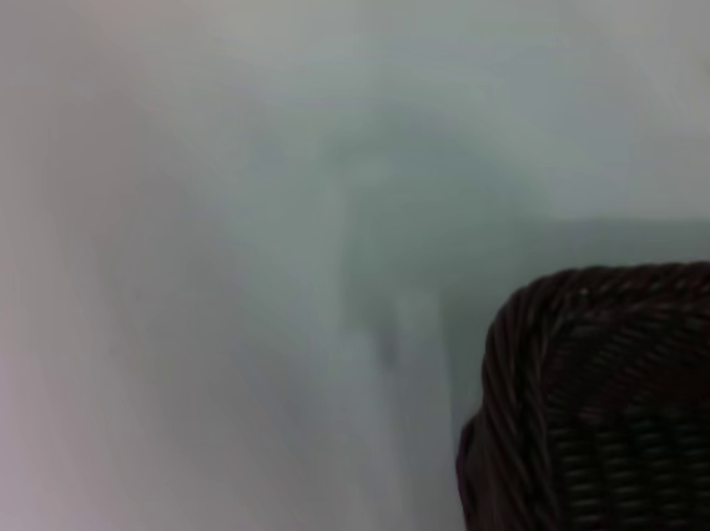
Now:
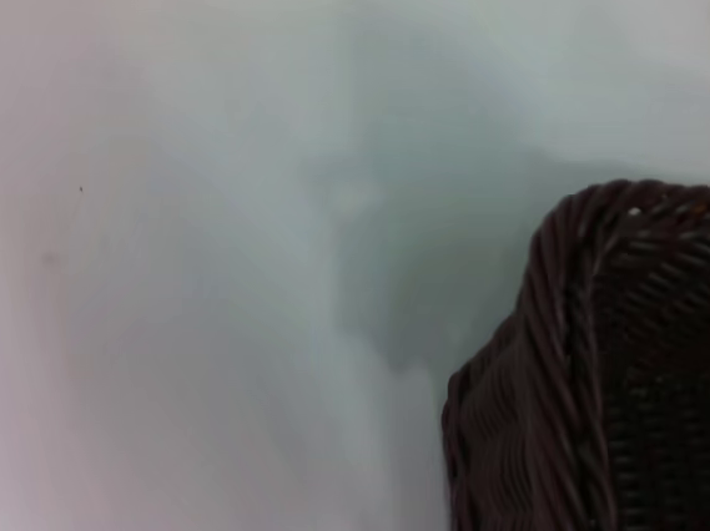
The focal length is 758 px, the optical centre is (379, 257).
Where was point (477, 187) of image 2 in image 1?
[483, 255]
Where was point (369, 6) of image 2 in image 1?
[377, 104]
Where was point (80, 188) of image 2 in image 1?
[140, 290]
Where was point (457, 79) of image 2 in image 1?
[459, 159]
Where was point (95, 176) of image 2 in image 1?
[151, 278]
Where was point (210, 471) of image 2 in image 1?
[262, 526]
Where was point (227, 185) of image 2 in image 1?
[262, 274]
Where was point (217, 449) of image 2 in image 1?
[267, 506]
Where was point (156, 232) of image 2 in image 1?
[205, 321]
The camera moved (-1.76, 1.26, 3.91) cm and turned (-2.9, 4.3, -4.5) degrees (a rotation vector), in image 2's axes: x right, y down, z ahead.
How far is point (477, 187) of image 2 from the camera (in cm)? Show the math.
Match in image 1: (483, 255)
Lens distortion: small
Corrected for the turn = (483, 255) rotated by (2.9, -4.3, 4.5) degrees = (427, 223)
Disparity in x = 427 - 477 = -50 px
Pixels from centre = 427 - 379 = 48 px
Depth = (focal length * move right - pixels from centre * move ahead) / disparity = (758 * (-1.76) - 48 * 3.91) / (-50) = (-1334.08 - 187.68) / (-50) = -1521.76 / (-50) = 30.4 cm
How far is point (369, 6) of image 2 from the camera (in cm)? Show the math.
Match in image 1: (377, 104)
Lens distortion: small
Corrected for the turn = (377, 104) rotated by (2.9, -4.3, 4.5) degrees = (333, 61)
Disparity in y = 61 - 6 = 55 px
Pixels from centre = 61 - 257 = -196 px
Depth = (focal length * move down - pixels from centre * move ahead) / disparity = (758 * 1.26 - (-196) * 3.91) / 55 = (955.08 - (-766.36)) / 55 = 1721.44 / 55 = 31.3 cm
